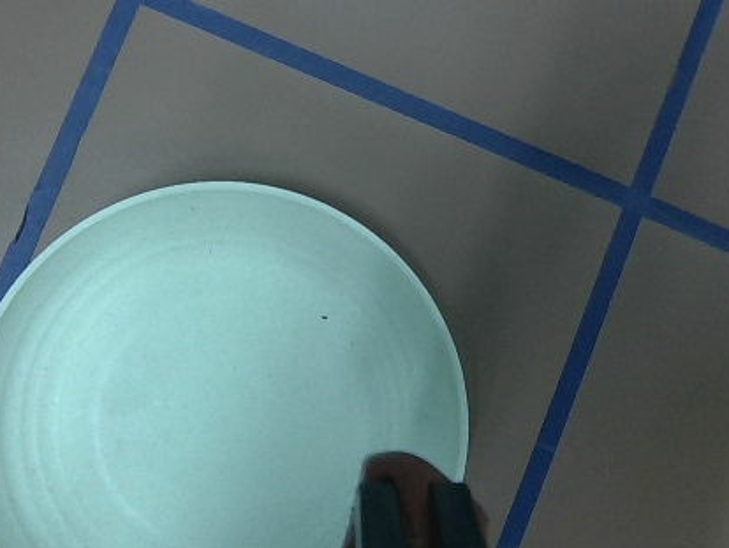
From the lens, the spot at pixel 458,404 is about 33.9 cm away.
From the lens, the bun at 418,527 is about 15.0 cm away.
The photo places the spot at pixel 328,330 at a depth of 35.3 cm.
From the lens, the spot at pixel 370,125 is about 35.7 cm away.
